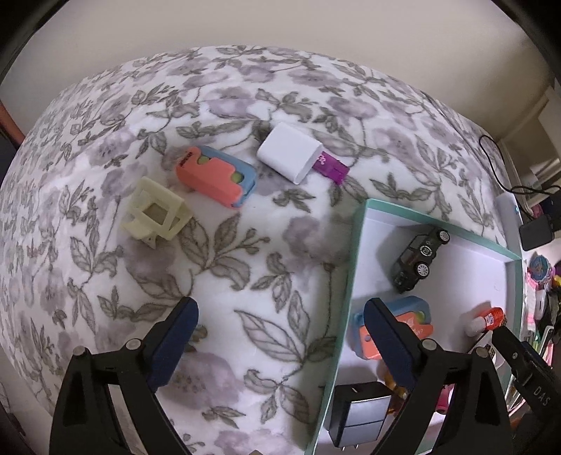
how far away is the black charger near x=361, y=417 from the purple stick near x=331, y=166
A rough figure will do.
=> 21 centimeters
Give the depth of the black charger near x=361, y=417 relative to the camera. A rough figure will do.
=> 11 centimeters
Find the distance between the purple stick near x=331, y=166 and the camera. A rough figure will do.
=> 19 centimeters
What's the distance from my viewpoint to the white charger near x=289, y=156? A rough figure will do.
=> 17 centimeters
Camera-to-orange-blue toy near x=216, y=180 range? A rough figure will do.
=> 16 centimeters
